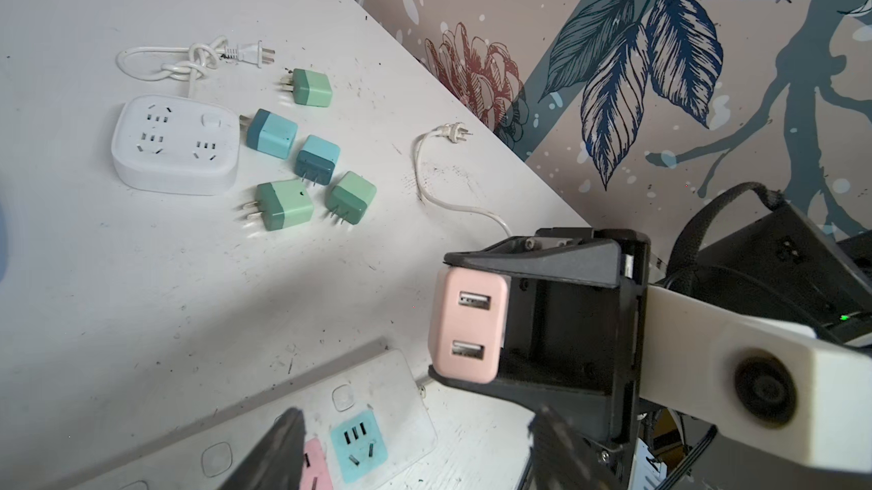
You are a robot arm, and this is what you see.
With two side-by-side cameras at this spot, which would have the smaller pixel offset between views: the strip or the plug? The strip
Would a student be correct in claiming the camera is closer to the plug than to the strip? Yes
